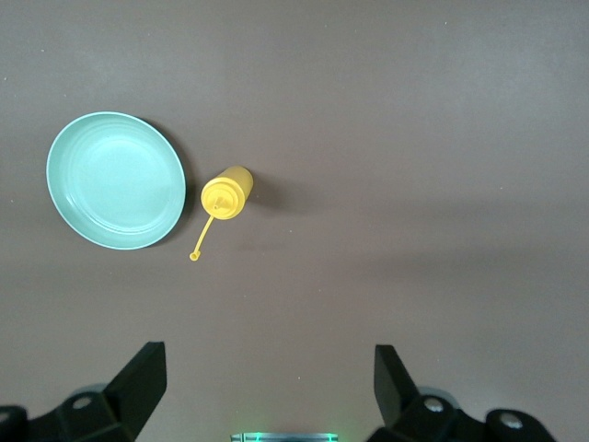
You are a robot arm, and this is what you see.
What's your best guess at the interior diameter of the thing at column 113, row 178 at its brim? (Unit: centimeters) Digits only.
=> 18.7
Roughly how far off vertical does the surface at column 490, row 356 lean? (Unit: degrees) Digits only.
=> 90
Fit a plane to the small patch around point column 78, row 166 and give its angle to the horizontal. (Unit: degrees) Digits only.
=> 14
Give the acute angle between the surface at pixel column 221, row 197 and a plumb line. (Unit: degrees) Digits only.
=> 83
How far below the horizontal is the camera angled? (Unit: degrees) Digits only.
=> 74
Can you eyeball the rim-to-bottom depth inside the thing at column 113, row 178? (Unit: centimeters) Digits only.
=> 2.0
